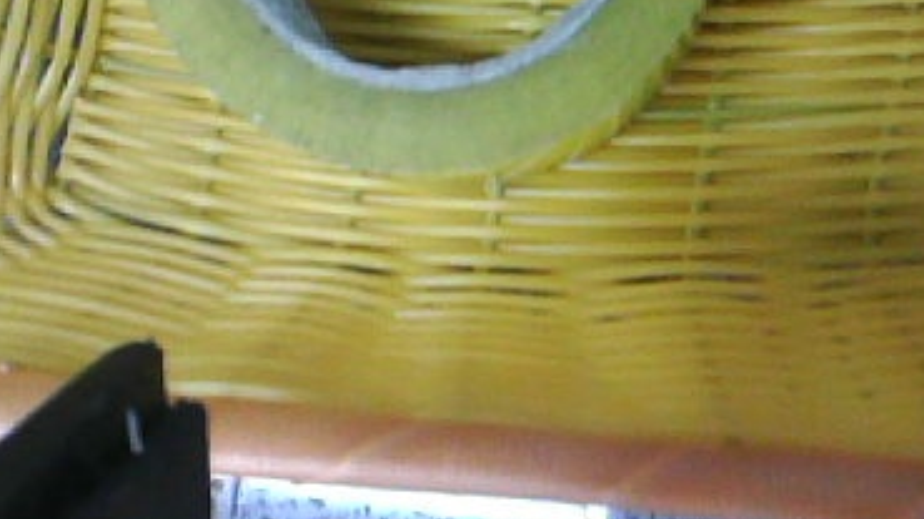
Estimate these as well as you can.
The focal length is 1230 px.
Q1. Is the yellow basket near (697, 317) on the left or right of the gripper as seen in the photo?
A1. Going by the photo, right.

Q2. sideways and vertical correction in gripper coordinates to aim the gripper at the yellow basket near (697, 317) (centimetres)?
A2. Shift 2.6 centimeters to the right and 5.5 centimeters down.

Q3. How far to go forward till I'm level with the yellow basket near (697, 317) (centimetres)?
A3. Estimated 11.1 centimeters.

